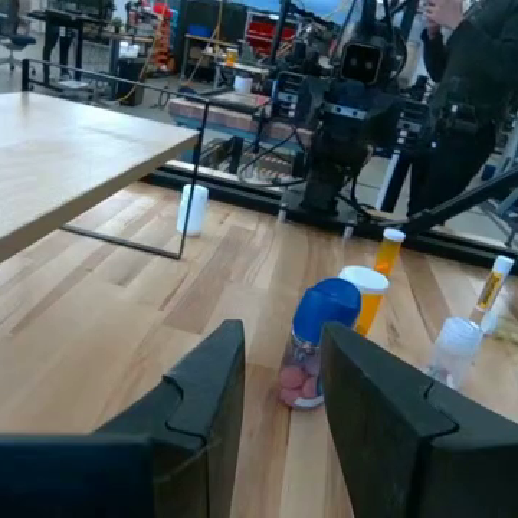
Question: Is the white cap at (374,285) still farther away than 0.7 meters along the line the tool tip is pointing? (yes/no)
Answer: no

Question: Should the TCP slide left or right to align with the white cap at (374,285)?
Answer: right

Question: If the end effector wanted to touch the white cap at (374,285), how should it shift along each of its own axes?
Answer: right by 0.104 meters, down by 0.108 meters, forward by 0.296 meters

